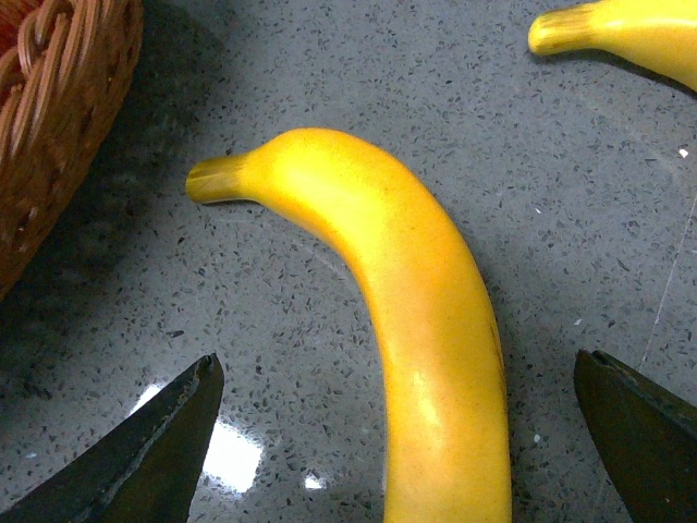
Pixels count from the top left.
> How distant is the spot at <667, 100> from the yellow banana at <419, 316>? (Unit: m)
Roughly 0.149 metres in a straight line.
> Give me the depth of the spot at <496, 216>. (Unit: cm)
16.6 centimetres from the camera.
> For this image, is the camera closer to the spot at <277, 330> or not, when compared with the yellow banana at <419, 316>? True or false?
False.
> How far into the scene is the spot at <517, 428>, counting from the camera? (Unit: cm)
14.3 centimetres.
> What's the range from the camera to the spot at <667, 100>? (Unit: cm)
I'd estimate 17.6 centimetres.
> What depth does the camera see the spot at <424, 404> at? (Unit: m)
I'd estimate 0.112 metres.
